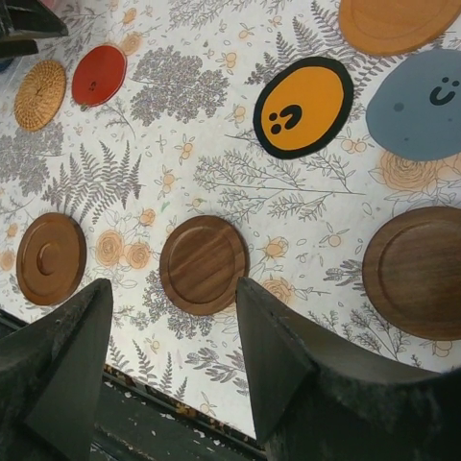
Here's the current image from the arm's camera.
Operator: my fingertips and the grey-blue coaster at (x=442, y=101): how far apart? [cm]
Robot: Roughly 26.7 cm.
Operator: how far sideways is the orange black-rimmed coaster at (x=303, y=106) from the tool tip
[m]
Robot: Right 0.108 m.
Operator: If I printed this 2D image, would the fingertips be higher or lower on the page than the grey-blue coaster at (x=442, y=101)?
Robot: Lower.
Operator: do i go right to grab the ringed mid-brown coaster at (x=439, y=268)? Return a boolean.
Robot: True
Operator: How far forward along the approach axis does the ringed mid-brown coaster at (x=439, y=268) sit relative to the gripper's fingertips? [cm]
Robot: Roughly 7.8 cm.
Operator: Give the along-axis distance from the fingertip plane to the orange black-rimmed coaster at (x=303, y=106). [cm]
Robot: Roughly 22.8 cm.
